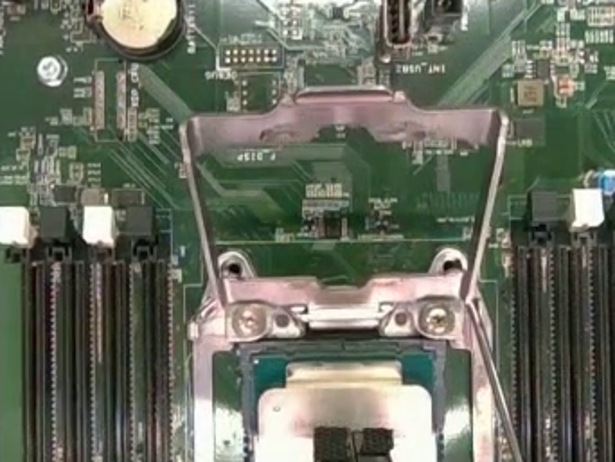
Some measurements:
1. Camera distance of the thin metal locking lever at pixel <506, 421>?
182 mm or so.
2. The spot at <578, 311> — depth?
180 mm.
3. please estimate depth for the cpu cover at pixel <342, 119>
Somewhere near 176 mm.
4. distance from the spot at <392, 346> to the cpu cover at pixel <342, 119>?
They're about 57 mm apart.
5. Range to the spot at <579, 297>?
Looks like 180 mm.
